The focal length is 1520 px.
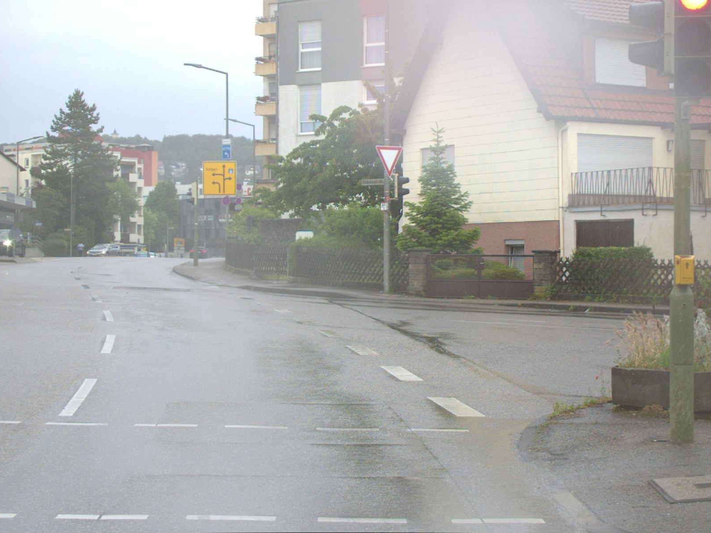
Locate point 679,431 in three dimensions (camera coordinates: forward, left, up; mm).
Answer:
(10959, -2323, -1177)

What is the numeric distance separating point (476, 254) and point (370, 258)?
466cm

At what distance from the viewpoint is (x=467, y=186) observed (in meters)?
37.2

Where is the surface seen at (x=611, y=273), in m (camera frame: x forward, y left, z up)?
(33.14, -5.55, -0.16)

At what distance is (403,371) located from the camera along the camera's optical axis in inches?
663

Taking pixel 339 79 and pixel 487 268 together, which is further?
pixel 339 79

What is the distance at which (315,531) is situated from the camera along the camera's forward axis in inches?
309

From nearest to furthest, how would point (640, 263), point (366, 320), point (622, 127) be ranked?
point (366, 320), point (640, 263), point (622, 127)

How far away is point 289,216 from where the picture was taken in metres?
57.7

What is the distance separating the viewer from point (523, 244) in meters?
39.6

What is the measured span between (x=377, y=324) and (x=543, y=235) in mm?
15040

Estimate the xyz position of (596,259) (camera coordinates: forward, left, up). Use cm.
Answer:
(3351, -529, 16)

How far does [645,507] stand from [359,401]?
18.6 feet

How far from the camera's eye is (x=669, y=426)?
37.1 ft

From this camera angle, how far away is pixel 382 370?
54.3 ft

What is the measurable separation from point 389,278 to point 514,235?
4.08 meters

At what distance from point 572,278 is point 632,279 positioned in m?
1.44

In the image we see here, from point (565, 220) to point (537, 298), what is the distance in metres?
4.68

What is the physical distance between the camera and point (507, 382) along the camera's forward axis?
15.7 m

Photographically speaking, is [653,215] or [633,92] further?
[633,92]

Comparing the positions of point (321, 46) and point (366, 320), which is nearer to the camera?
point (366, 320)

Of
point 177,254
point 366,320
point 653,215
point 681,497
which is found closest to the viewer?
point 681,497

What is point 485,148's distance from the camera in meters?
40.8
